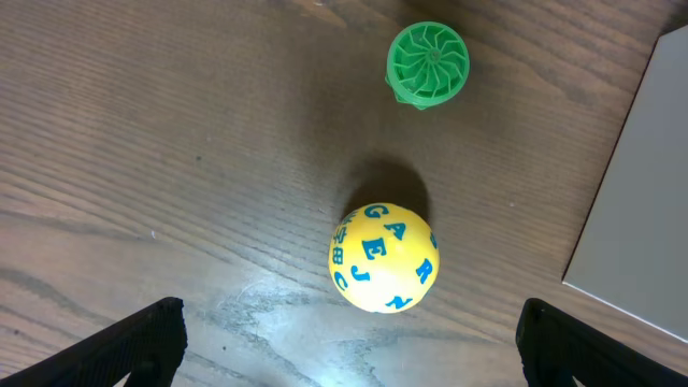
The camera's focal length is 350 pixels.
(1) Going 0.044 metres along the direction the fingers point: short of the yellow blue-lettered ball still?
[A] No [B] Yes
Solution: B
(2) What's the left-right separation from the fingertips to the yellow blue-lettered ball?
[A] right 0.020 metres [B] left 0.020 metres
Solution: A
